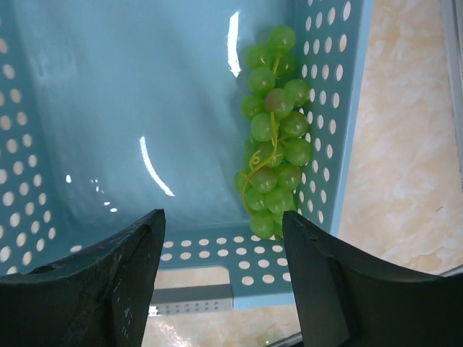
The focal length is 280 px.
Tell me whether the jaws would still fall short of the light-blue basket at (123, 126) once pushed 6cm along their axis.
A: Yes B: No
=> A
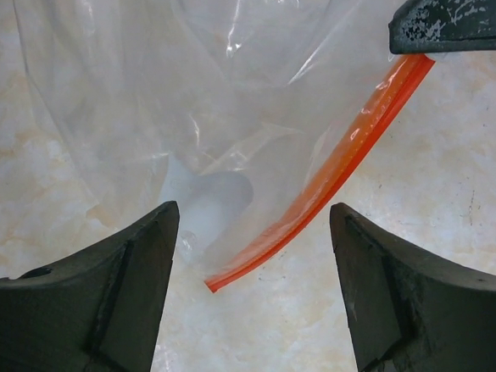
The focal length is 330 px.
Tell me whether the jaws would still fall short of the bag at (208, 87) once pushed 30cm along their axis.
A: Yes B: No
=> B
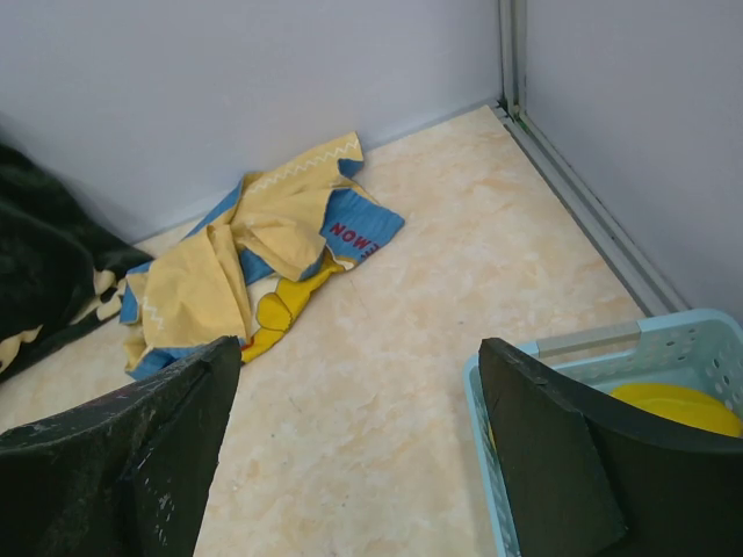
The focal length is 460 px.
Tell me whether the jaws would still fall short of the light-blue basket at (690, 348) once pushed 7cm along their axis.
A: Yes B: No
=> A
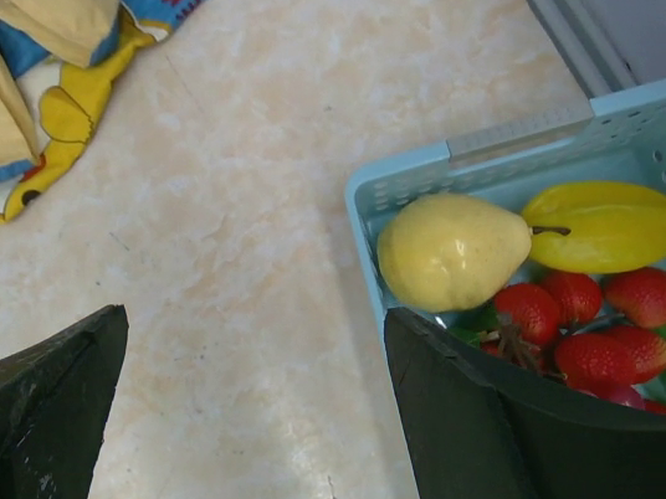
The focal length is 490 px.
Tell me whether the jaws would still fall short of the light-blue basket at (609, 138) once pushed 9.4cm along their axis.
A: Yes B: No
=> A
